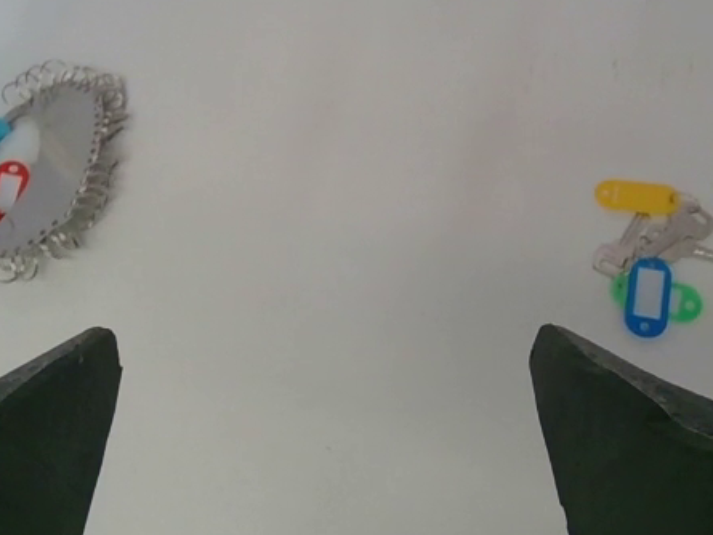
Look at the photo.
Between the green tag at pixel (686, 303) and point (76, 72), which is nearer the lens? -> The green tag at pixel (686, 303), it seems.
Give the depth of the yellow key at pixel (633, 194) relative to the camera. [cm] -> Somewhere near 43.0 centimeters.
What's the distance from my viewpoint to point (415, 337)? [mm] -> 402 millimeters, roughly.
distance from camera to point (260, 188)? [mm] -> Around 464 millimeters.
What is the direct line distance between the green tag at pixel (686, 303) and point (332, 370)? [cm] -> Best guess: 20.2 centimeters.
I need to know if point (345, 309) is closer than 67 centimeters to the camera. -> Yes
